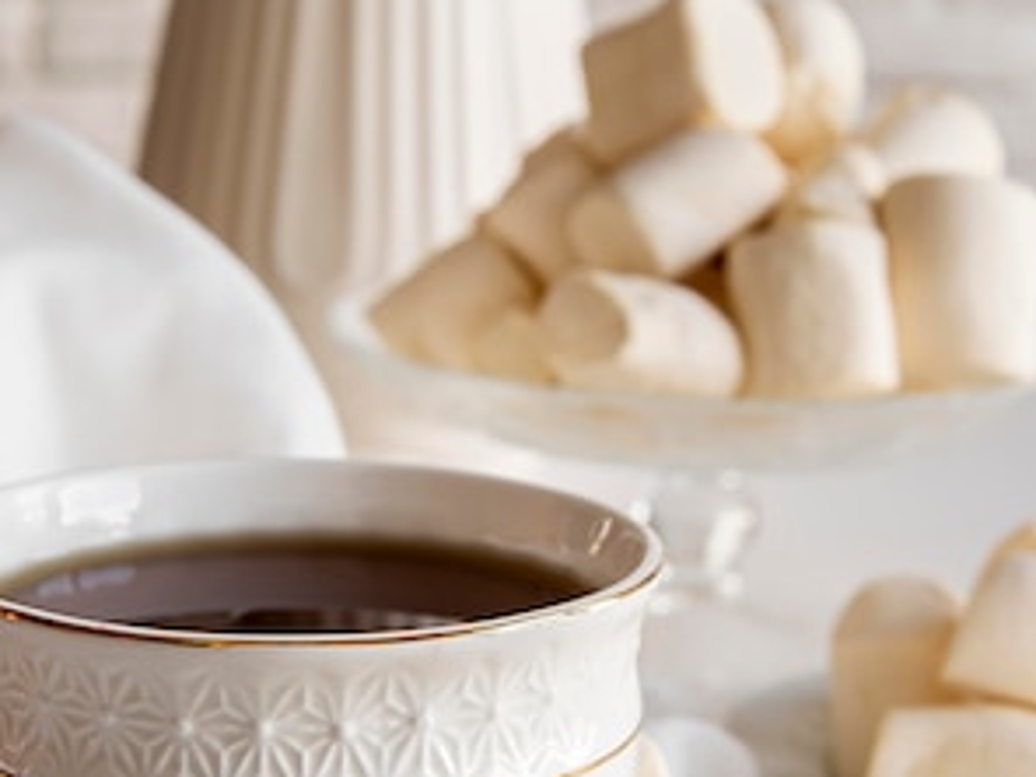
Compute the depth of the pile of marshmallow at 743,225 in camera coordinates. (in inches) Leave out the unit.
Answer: 32.4
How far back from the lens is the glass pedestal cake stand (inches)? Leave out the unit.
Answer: 32.2
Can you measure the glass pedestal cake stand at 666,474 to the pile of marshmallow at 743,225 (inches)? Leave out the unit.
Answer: 2.0
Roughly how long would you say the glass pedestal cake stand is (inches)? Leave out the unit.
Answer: 4.8
